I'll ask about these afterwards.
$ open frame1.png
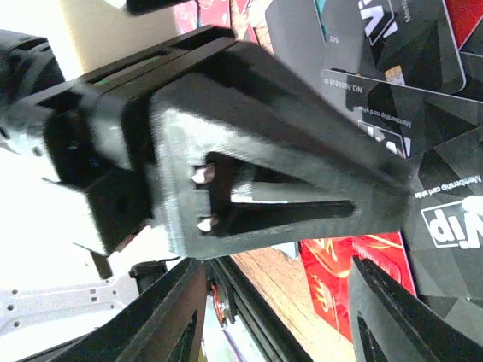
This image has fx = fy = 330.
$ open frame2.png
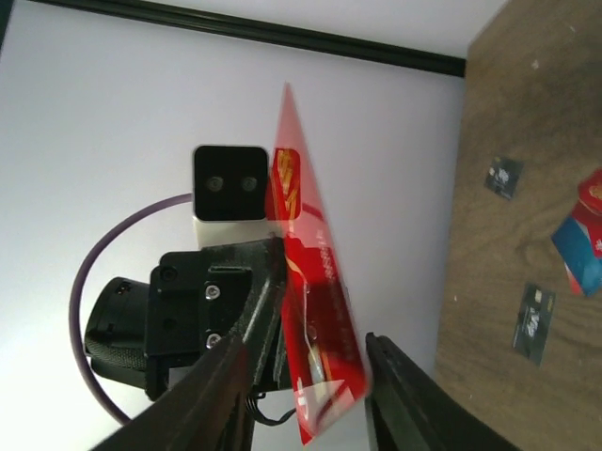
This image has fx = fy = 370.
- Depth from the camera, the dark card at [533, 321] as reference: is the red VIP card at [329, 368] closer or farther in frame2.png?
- Closer
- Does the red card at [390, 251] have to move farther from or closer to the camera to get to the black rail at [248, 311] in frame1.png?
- Farther
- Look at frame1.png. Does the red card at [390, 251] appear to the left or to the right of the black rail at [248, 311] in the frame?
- Right
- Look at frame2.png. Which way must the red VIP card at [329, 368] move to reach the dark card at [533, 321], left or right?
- Right
